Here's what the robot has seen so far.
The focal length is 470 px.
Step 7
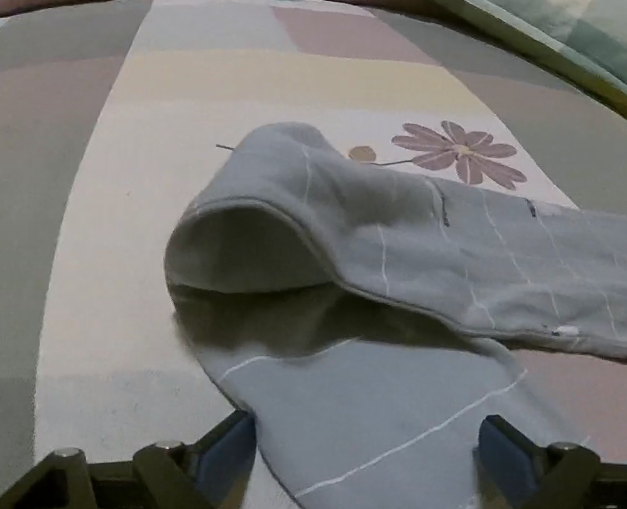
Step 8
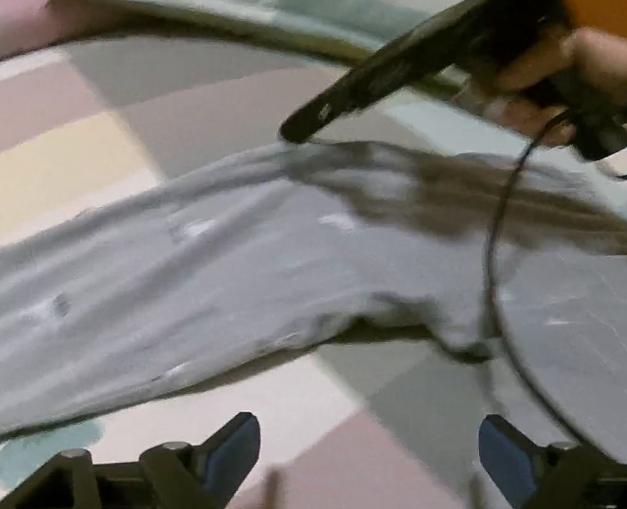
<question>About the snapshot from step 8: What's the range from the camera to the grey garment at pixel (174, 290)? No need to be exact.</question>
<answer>247 millimetres</answer>
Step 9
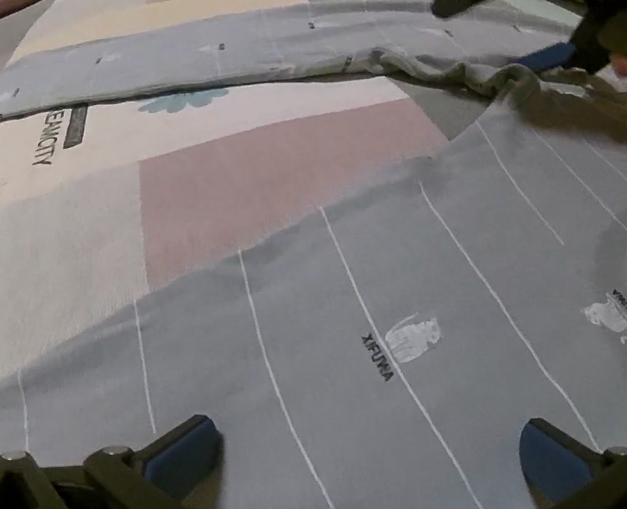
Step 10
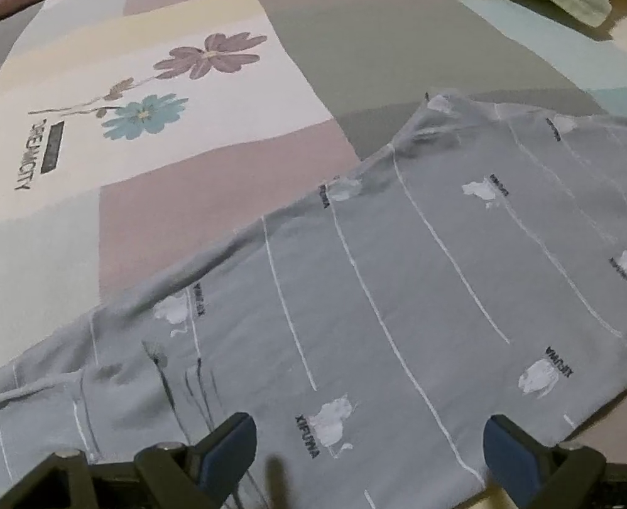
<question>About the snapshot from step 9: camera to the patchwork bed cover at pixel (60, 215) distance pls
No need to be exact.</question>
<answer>226 millimetres</answer>
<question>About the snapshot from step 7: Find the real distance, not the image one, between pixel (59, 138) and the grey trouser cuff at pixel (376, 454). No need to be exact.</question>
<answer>277 millimetres</answer>
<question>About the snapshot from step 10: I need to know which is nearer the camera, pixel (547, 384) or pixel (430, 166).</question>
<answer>pixel (547, 384)</answer>
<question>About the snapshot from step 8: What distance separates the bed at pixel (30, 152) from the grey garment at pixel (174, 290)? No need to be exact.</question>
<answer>228 millimetres</answer>
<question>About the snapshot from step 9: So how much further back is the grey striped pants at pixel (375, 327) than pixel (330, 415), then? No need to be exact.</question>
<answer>23 millimetres</answer>
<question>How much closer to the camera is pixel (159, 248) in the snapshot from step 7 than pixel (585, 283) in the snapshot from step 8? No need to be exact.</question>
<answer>73 millimetres</answer>
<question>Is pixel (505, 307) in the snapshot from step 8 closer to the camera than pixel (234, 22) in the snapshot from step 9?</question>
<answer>yes</answer>
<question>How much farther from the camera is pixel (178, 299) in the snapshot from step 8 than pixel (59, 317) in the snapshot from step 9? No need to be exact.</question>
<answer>65 millimetres</answer>
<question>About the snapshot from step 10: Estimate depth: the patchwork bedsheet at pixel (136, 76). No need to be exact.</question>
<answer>406 millimetres</answer>
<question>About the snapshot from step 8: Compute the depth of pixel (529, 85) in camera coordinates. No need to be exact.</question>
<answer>245 millimetres</answer>
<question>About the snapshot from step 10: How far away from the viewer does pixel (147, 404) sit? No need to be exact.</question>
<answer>182 millimetres</answer>
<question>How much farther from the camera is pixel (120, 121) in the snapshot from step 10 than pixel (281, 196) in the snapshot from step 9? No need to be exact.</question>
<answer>129 millimetres</answer>
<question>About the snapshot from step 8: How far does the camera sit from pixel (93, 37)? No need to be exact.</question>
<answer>603 millimetres</answer>
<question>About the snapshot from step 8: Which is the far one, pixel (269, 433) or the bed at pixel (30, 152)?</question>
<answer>the bed at pixel (30, 152)</answer>
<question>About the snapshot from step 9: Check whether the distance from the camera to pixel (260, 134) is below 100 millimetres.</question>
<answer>no</answer>
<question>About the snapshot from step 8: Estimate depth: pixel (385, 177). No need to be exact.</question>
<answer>354 millimetres</answer>
